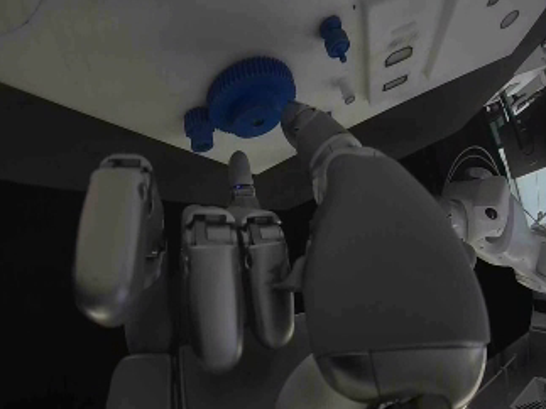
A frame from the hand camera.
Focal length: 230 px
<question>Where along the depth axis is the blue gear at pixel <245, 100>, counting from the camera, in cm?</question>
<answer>13.3 centimeters</answer>
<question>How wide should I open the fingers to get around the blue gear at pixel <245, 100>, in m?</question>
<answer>0.056 meters</answer>
